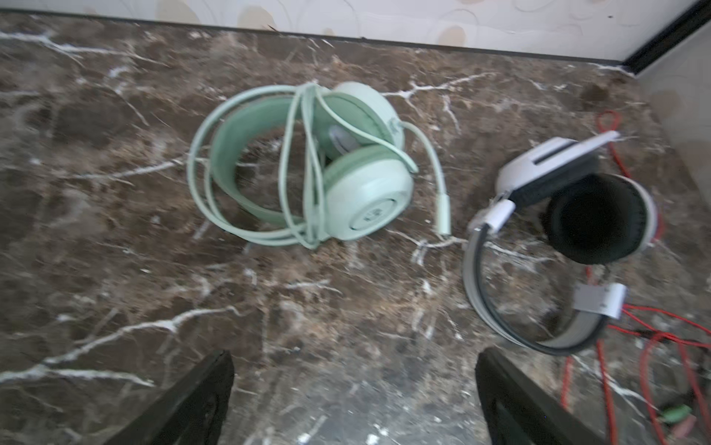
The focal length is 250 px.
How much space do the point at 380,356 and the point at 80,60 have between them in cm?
48.4

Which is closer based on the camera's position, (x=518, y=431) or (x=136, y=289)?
(x=518, y=431)

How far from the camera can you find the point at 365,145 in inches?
9.25

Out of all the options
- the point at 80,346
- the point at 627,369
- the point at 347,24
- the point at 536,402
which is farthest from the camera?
the point at 347,24

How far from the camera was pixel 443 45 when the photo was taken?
1.493 feet

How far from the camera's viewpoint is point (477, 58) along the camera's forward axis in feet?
1.411

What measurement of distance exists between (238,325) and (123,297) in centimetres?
10.9

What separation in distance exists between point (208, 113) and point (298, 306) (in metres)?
0.250

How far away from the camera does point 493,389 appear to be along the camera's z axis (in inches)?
3.25

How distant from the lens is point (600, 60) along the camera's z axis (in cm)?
50.0

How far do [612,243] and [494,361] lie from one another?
0.288 m

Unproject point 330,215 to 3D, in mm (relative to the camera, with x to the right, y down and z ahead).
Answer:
(-20, -5, 220)

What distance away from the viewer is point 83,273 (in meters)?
0.237

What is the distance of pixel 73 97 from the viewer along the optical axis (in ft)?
0.952

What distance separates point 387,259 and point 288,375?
150mm

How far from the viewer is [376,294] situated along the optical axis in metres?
0.275

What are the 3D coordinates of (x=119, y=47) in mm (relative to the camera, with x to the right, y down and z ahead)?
(-302, -211, 321)

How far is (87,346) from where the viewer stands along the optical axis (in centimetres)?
22.0

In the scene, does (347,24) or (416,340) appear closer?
(416,340)

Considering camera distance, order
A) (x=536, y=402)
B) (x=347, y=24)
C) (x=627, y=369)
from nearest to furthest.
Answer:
(x=536, y=402) < (x=627, y=369) < (x=347, y=24)

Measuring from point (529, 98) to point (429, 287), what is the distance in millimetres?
361

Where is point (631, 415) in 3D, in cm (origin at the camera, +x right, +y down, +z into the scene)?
(31.4, 20.2, 27.9)

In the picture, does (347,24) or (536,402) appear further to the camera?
(347,24)
